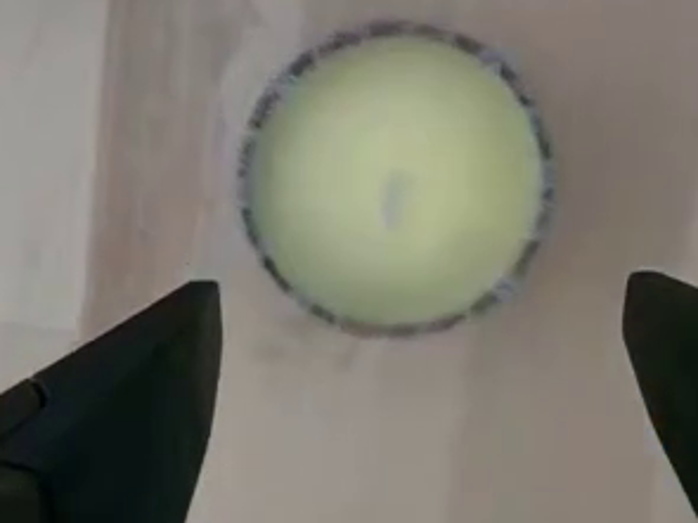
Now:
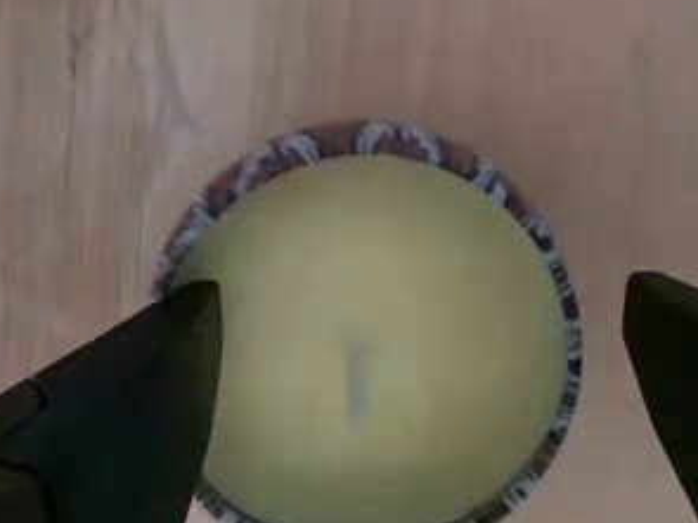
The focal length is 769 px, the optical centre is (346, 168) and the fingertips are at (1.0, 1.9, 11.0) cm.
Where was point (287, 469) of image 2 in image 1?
[338, 266]
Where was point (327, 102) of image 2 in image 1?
[362, 8]
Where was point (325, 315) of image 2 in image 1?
[370, 153]
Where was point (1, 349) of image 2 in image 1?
[114, 182]
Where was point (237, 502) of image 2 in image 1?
[300, 288]
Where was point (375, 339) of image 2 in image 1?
[405, 171]
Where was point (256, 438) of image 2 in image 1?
[318, 243]
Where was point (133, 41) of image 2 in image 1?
out of view
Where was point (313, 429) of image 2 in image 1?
[359, 238]
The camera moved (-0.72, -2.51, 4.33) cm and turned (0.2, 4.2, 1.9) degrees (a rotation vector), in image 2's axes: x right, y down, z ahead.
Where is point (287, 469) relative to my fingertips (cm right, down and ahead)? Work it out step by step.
Match in image 1: (338, 266)
Lens distortion: small
With the camera's turn undone = (338, 266) rotated by (-0.2, -4.2, -1.9) degrees = (285, 270)
Disparity in y = 270 - 469 = -199 px
Pixels from centre = 270 - 168 = 102 px
Depth = (focal length * move down - pixels from centre * move ahead) / disparity = (769 * (-2.51) - 102 * 4.33) / (-199) = (-1930.19 - 441.66) / (-199) = -2371.85 / (-199) = 11.9 cm
Right of the camera = (x - centre x) * depth / focal length = (287 - 346) * 11.9 / 769 = -0.9 cm
Down from the camera = (y - centre y) * depth / focal length = (469 - 168) * 11.9 / 769 = 4.7 cm
Offset = (right, down, depth) - fingertips = (-0.9, 4.7, 11.9) - (1.0, 1.9, 11.0) = (-1.9, 2.8, 0.9) cm
Is that point where the fingertips would close? no
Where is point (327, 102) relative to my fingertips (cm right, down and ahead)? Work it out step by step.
Match in image 1: (362, 8)
Lens distortion: small
With the camera's turn undone = (362, 8) rotated by (-0.2, -4.2, -1.9) degrees = (300, 11)
Disparity in y = 11 - 102 = -91 px
Pixels from centre = 11 - 168 = -157 px
Depth = (focal length * move down - pixels from centre * move ahead) / disparity = (769 * (-2.51) - (-157) * 4.33) / (-91) = (-1930.19 - (-679.81)) / (-91) = -1250.38 / (-91) = 13.7 cm
Right of the camera = (x - centre x) * depth / focal length = (327 - 346) * 13.7 / 769 = -0.3 cm
Down from the camera = (y - centre y) * depth / focal length = (102 - 168) * 13.7 / 769 = -1.2 cm
Offset = (right, down, depth) - fingertips = (-0.3, -1.2, 13.7) - (1.0, 1.9, 11.0) = (-1.3, -3.1, 2.7) cm
Is that point where the fingertips would close? no
